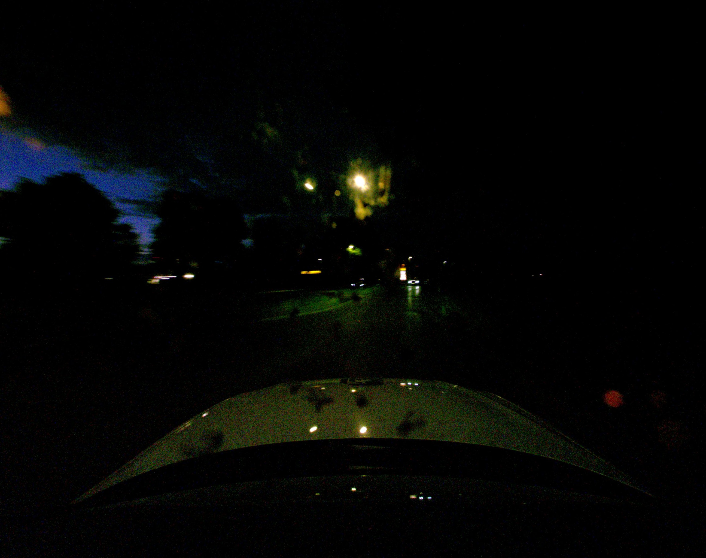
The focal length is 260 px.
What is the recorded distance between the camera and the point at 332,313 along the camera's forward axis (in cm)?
1076

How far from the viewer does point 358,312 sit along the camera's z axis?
11.2 m

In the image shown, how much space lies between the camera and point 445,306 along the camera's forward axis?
10.4 meters

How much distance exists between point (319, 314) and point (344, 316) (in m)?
1.06

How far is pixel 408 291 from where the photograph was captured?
87.5 ft

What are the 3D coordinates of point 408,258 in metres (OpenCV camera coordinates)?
(14.90, -5.52, 77.50)

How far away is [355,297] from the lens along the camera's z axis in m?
18.1

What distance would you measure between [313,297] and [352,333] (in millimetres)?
6696

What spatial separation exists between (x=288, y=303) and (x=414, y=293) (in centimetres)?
1438

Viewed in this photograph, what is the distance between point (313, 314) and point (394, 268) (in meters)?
61.2

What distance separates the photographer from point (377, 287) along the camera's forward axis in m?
26.1

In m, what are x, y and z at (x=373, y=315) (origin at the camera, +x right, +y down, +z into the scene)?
(0.58, 1.47, 10.29)

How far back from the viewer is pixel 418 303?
15472mm

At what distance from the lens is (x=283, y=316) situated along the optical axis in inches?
380

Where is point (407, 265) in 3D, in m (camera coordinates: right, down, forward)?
(14.26, -3.51, 76.62)

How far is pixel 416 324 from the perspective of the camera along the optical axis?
28.1 feet

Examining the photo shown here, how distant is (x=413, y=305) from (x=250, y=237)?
3415 cm
